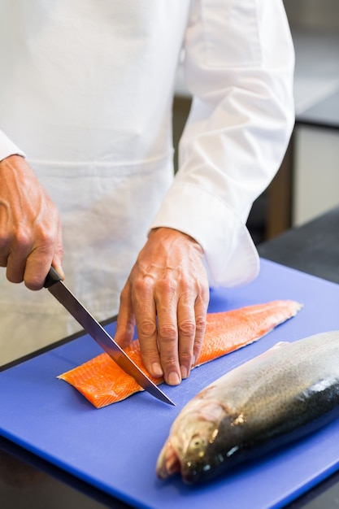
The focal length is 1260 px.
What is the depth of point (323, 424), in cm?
132.5
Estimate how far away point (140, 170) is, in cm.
174.1
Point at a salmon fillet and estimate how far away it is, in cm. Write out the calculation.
Pixel: (214, 346)
Opposite edges: (77, 388), (299, 305)
Size in the image = √((299 - 77)² + (388 - 305)²) = 237 px
Real size ≈ 27.9 cm
Distance = focal length · real size / size in the image = 1260 · 27.9 / 237 = 148.3 cm
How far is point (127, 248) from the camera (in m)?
1.765
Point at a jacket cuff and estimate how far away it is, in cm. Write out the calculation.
Pixel: (211, 233)
Opposite edges: (170, 189), (254, 278)
Size in the image = √((254 - 170)² + (278 - 189)²) = 122 px
Real size ≈ 15.5 cm
Distance = focal length · real size / size in the image = 1260 · 15.5 / 122 = 160.1 cm
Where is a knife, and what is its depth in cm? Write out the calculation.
Pixel: (99, 333)
Opposite edges: (47, 275), (169, 403)
Size in the image = √((169 - 47)² + (403 - 275)²) = 177 px
Real size ≈ 20.2 cm
Distance = focal length · real size / size in the image = 1260 · 20.2 / 177 = 143.8 cm
